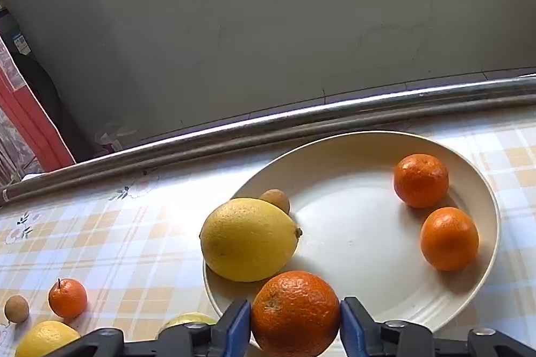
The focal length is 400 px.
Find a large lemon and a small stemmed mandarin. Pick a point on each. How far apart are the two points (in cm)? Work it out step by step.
Large lemon: at (247, 239), depth: about 23.9 cm
Small stemmed mandarin: at (67, 298), depth: about 28.7 cm
Gap across the image: about 16.7 cm
Depth gap = 28.7 - 23.9 = 4.8 cm
Distance = sqrt(gap across the image^2 + depth gap^2) = sqrt(16.7^2 + 4.8^2) = 17.4 cm
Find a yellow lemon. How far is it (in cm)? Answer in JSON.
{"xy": [40, 340], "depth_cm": 22.1}
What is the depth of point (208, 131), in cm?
40.2
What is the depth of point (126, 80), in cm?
144.3
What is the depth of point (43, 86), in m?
1.315
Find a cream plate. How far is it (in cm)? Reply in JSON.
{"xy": [489, 241], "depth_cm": 21.4}
